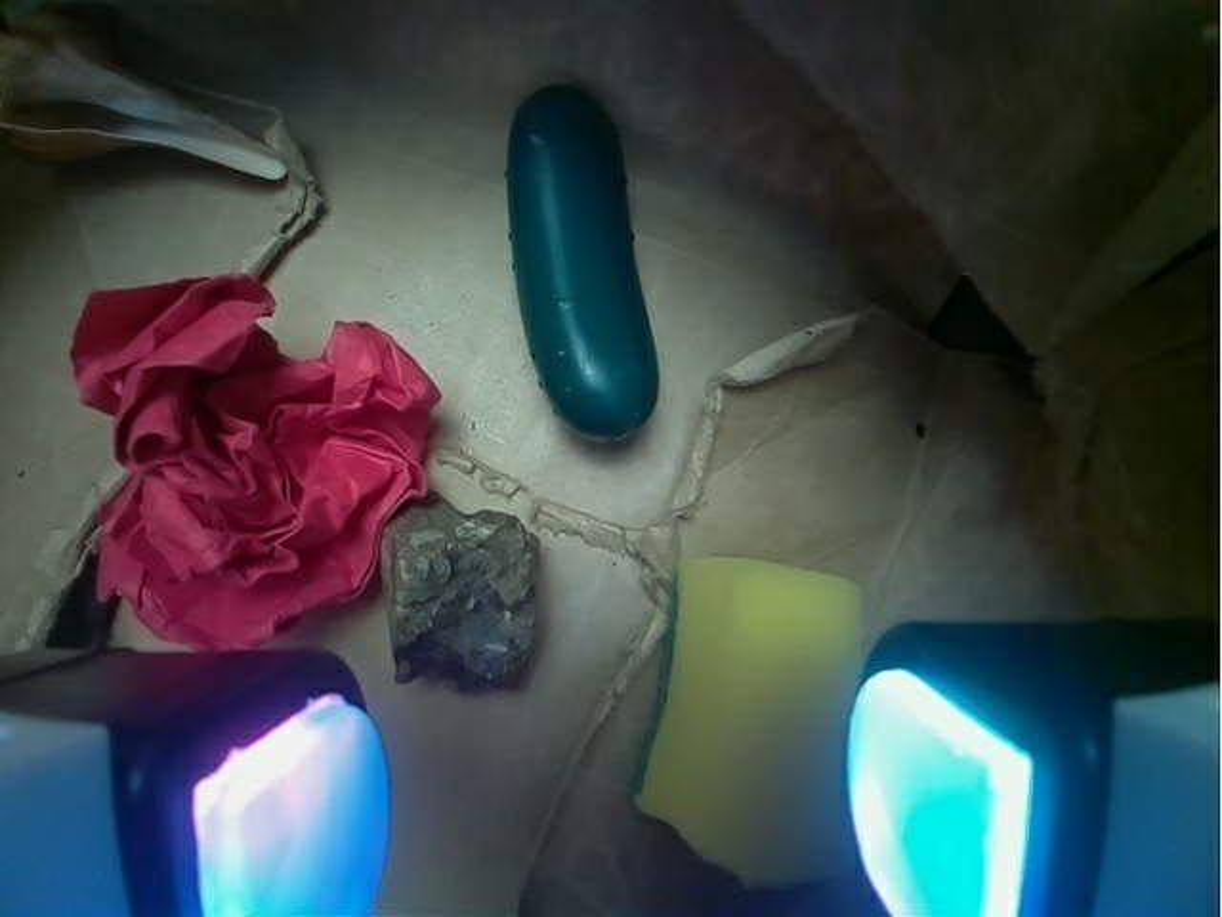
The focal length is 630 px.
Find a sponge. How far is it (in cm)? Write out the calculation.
Position in the image: (745, 749)
Edge pixels: (740, 877), (758, 562)
Size in the image = √((758 - 740)² + (877 - 562)²) = 316 px
Physical size ≈ 5.3 cm
Distance = focal length · physical size / size in the image = 630 · 5.3 / 316 = 10.6 cm
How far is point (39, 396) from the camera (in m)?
0.133
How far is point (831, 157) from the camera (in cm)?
12.9
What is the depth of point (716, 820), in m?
0.102
